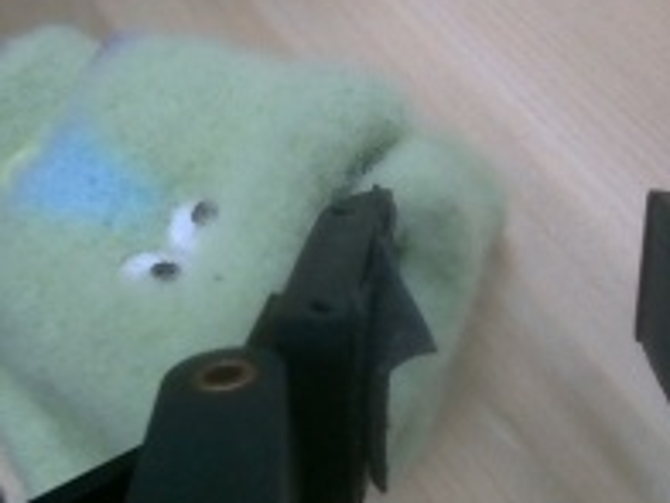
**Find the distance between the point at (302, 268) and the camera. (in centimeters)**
8.5

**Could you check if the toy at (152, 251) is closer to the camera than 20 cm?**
Yes.

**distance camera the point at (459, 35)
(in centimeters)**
17.2

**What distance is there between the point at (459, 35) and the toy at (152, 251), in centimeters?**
8.7

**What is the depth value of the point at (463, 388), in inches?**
5.6

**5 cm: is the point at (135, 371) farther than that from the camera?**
Yes.

